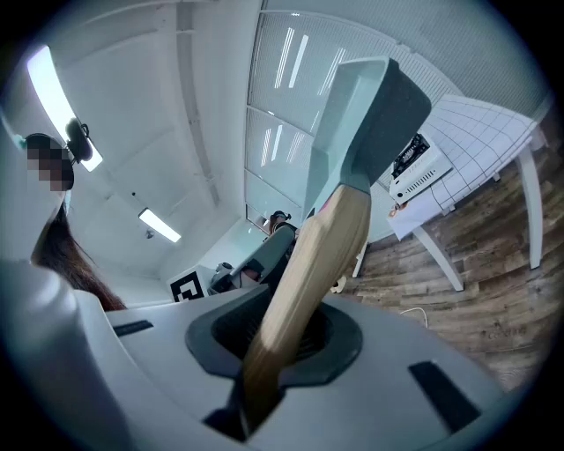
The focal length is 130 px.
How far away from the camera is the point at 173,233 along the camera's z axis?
2.170 m

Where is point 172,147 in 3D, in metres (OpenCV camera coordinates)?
(-1.824, -1.266, 1.701)

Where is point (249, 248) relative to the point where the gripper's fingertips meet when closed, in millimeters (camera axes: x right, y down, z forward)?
(-891, 724, 3702)

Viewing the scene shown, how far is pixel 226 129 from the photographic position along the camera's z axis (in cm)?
173.2

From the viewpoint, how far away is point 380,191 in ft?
3.821

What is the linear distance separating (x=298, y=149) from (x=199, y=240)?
3.570 m

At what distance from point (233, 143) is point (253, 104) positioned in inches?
31.20

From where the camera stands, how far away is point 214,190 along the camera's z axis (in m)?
3.501

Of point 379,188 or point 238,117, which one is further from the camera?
point 238,117

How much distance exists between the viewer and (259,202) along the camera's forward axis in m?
2.779

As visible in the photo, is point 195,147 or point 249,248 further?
point 249,248

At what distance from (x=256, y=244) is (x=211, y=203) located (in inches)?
72.73

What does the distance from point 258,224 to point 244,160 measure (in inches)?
84.12

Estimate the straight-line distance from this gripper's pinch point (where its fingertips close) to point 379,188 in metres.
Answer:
1.510

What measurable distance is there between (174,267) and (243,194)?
9.488 feet

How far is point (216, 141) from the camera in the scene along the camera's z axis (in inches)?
81.19

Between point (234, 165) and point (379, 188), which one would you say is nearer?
point (379, 188)

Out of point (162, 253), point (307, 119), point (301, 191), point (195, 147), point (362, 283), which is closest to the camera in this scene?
point (307, 119)

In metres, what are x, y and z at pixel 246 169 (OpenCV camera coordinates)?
(-0.603, -0.937, 2.227)

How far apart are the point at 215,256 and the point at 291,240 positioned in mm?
3912

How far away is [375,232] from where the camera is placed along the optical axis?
155.6 centimetres

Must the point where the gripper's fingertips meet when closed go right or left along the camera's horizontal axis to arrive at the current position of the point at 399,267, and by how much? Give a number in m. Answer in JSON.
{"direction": "right", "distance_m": 1.140}

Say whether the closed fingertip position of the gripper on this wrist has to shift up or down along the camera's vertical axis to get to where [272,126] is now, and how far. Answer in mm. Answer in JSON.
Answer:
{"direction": "up", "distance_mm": 1163}

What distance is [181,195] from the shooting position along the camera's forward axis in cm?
254.4

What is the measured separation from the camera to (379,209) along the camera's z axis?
1.307 m

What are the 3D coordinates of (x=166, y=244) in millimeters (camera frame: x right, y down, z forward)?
(-3014, 587, 2888)

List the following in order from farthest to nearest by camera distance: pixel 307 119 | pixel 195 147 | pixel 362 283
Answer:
pixel 195 147
pixel 362 283
pixel 307 119
